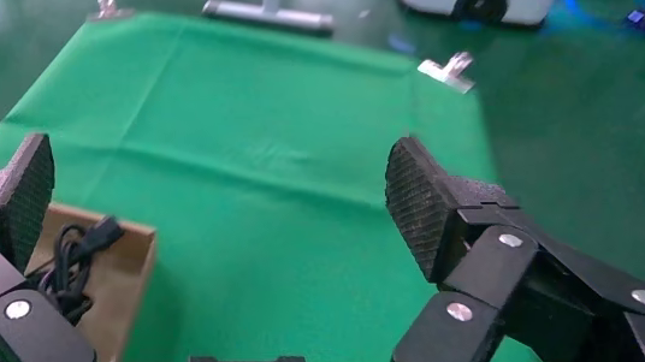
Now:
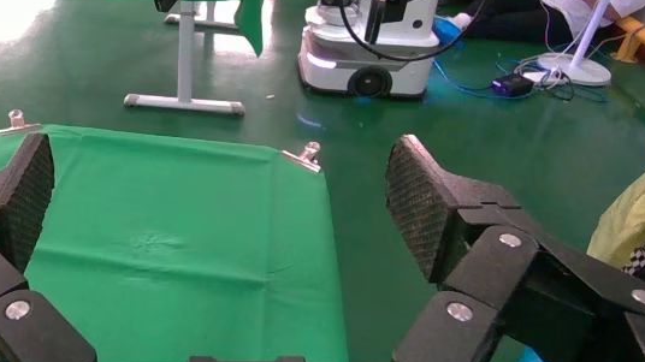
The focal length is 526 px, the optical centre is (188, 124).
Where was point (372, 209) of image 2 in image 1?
hidden
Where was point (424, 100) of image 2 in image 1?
[541, 30]
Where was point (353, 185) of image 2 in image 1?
hidden
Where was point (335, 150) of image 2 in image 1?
hidden
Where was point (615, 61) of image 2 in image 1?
out of view
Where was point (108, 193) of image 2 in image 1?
[217, 94]
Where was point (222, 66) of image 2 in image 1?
out of view
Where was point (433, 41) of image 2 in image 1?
out of view
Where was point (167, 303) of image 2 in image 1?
[294, 228]
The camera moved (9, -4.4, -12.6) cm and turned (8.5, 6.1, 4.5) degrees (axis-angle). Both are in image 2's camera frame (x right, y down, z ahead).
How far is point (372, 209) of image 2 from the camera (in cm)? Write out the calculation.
Same point in image 1: hidden, so can't triangulate
Depth: about 185.1 cm
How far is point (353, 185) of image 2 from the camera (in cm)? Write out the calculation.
Same point in image 1: hidden, so can't triangulate
Depth: about 195.1 cm
